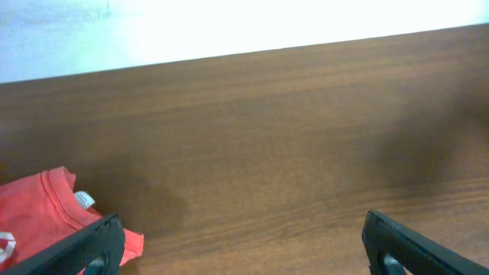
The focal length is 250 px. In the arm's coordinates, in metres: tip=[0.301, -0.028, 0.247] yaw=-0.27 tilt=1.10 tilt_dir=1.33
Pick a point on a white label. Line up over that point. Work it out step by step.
White label: at (85, 201)
Spot straight below the gripper: below the image
Offset right in the image ≈ -0.201 m
Offset up in the image ≈ 0.088 m
Image right, in the arm's axes = (cos(yaw), sin(yaw)) = (cos(-0.27), sin(-0.27)) = (0.964, -0.267)
Image up, in the arm's axes = (-sin(yaw), cos(yaw)) = (0.267, 0.964)
Move = offset right × image right + offset up × image up = -0.201 × (0.964, -0.267) + 0.088 × (0.267, 0.964) = (-0.170, 0.138) m
Goal = tip + move = (0.301, -0.028) + (-0.170, 0.138) = (0.131, 0.110) m
Length of the move = √((-0.170)² + 0.138²) = 0.219 m
Lined up already (within 0.02 m)? 0.219 ≥ 0.02, so no
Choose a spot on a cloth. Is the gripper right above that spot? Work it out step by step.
Cloth: at (43, 215)
Spot straight below the gripper: below the image
Offset right in the image ≈ -0.240 m
Offset up in the image ≈ 0.068 m
Image right, in the arm's axes = (cos(yaw), sin(yaw)) = (cos(-0.27), sin(-0.27)) = (0.964, -0.267)
Image up, in the arm's axes = (-sin(yaw), cos(yaw)) = (0.267, 0.964)
Move = offset right × image right + offset up × image up = -0.240 × (0.964, -0.267) + 0.068 × (0.267, 0.964) = (-0.213, 0.130) m
Goal = tip + move = (0.301, -0.028) + (-0.213, 0.130) = (0.088, 0.102) m
Length of the move = √((-0.213)² + 0.130²) = 0.250 m
Lined up (within 0.02 m)? 0.250 ≥ 0.02, so no
